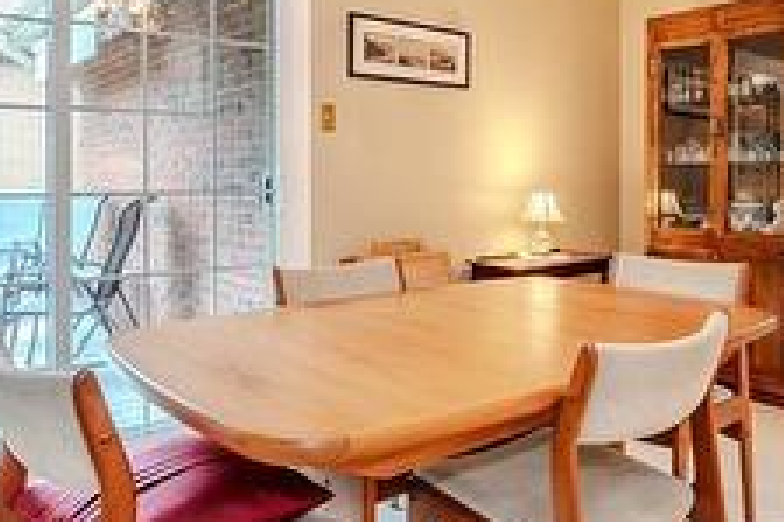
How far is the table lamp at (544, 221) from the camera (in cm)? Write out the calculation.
Opposite edges: (540, 187), (550, 253)
Physical span: about 34.7 cm
Span in the image = sqrt((550 - 540)^2 + (253 - 187)^2) = 67 px
Focal length: about 720 px
Distance from the camera = focal length * physical span / span in the image = 720 * 34.7 / 67 = 372.9 cm
